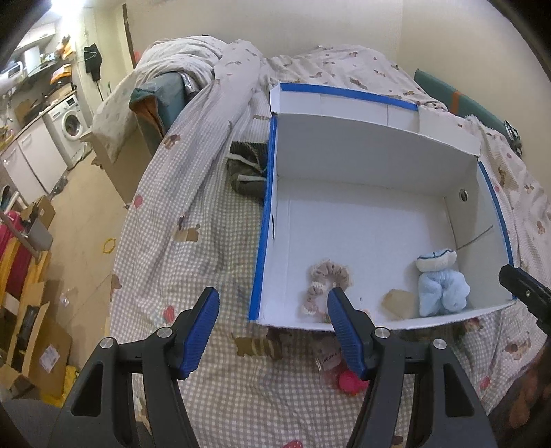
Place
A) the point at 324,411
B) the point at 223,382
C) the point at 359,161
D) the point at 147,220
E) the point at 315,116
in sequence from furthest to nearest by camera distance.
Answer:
the point at 147,220, the point at 359,161, the point at 315,116, the point at 223,382, the point at 324,411

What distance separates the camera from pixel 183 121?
1.344 feet

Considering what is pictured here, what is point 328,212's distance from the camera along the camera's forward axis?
1.012 ft

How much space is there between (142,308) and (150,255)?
0.084m

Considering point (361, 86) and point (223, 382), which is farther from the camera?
point (361, 86)

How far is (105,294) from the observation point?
0.765m

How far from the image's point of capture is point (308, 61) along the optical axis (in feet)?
2.913

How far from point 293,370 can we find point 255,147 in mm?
384

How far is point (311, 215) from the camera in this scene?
12.10 inches

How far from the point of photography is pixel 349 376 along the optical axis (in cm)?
18.2

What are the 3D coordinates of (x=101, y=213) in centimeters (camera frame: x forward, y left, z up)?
(106.2, 114.1, 13.7)

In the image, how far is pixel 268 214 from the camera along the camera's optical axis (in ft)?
0.595

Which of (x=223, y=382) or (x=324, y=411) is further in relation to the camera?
(x=223, y=382)

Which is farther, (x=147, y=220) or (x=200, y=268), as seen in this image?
(x=147, y=220)

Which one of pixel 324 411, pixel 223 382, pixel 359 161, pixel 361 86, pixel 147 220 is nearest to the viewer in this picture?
pixel 324 411

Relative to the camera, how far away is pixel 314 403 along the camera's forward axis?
0.557ft

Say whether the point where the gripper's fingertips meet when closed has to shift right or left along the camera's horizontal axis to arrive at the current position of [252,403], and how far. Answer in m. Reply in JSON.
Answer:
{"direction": "left", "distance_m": 0.021}

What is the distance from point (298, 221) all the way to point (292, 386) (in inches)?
8.60

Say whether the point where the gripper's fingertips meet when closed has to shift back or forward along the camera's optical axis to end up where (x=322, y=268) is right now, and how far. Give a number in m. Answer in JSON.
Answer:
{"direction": "forward", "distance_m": 0.130}

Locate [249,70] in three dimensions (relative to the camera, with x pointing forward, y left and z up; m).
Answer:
(0.687, 0.099, 0.684)

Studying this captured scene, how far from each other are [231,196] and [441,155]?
35.8 centimetres

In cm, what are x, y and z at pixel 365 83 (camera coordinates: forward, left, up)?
(83.9, -49.2, 80.5)

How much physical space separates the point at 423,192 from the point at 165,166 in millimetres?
484

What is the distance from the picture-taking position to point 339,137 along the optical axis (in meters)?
0.245

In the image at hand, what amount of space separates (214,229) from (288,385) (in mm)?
243

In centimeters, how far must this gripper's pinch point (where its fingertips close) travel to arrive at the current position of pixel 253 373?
13.7

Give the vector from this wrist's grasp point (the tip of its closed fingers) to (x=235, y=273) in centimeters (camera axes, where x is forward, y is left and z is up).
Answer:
(15.6, 5.1, -1.9)
